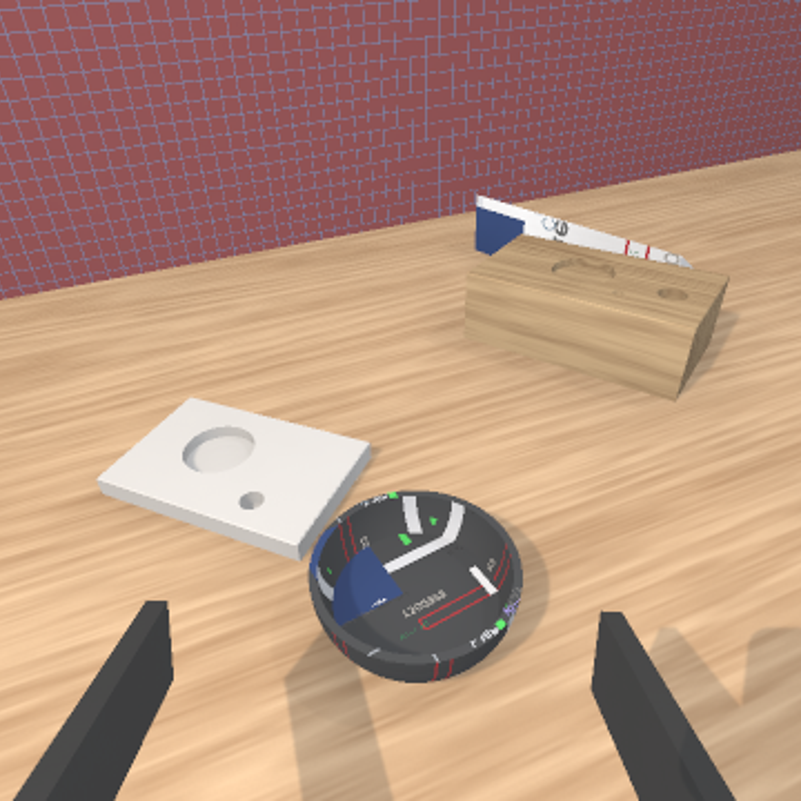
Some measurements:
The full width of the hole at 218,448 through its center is 0.03 m.
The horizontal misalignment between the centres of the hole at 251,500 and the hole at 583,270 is 0.19 m.
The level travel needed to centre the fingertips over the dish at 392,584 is 0.04 m.
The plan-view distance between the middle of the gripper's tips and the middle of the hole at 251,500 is 0.10 m.
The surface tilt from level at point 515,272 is 1 degree.
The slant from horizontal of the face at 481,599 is 0 degrees.
